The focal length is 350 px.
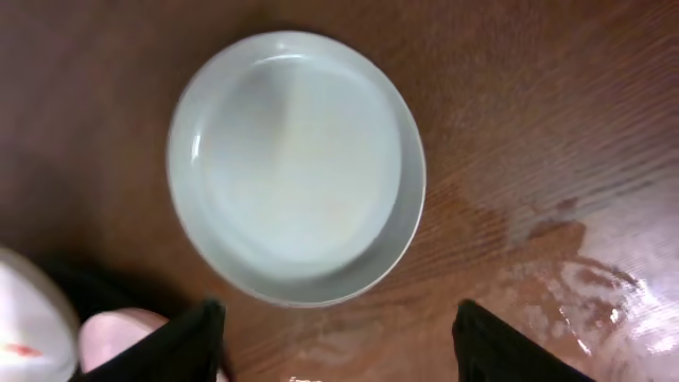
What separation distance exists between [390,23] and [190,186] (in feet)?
0.620

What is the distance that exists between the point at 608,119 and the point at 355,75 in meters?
0.152

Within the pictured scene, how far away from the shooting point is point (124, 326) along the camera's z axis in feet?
0.980

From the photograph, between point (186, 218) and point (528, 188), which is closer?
point (528, 188)

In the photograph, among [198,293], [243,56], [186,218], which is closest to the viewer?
[243,56]

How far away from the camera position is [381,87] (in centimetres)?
22.5

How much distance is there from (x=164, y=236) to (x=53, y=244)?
141 mm

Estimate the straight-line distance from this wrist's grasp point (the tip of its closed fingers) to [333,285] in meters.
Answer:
0.161

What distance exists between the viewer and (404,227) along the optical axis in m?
0.232

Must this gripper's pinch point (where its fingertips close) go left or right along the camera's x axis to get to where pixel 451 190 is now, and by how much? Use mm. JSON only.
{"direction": "right", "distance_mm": 77}

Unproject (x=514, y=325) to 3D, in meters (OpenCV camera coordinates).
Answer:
(0.123, 0.093, 0.236)

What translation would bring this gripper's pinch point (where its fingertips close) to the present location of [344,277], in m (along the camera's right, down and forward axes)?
(0.006, 0.029, 0.156)

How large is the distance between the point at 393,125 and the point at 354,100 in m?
0.031

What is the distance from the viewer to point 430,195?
23.3 cm

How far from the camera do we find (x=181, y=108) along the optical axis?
0.255 m

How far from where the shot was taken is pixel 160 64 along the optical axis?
0.880ft

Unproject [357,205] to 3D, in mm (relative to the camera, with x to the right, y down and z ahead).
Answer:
(15, 11, 246)

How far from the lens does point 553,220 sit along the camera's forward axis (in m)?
0.216

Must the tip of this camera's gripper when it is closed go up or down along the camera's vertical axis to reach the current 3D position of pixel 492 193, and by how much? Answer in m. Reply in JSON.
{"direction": "up", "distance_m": 0.032}

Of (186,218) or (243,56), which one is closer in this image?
(243,56)

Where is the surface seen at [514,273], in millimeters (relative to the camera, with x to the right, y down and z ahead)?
(119, 56, 229)

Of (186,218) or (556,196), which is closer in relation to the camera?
(556,196)

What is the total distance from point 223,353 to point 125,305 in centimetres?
10.8

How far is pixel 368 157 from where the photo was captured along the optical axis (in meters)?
0.238

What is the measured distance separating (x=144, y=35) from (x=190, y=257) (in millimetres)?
184

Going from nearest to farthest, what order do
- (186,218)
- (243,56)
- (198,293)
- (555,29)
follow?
(555,29) < (243,56) < (186,218) < (198,293)

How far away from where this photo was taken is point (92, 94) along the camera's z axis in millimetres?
292
